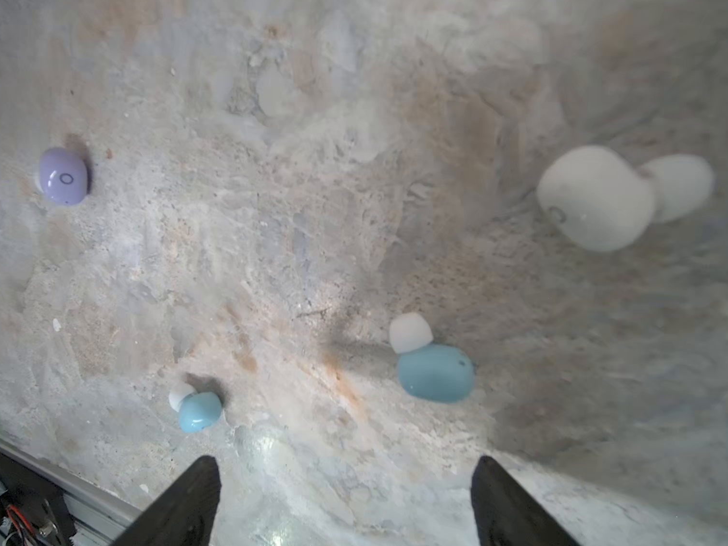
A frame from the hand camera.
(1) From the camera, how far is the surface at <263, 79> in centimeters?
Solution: approximately 9.7 centimetres
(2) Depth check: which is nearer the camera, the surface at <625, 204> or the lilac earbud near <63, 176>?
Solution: the surface at <625, 204>
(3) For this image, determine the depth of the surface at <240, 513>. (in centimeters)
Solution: approximately 16.4 centimetres
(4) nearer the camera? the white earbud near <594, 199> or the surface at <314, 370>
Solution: the white earbud near <594, 199>
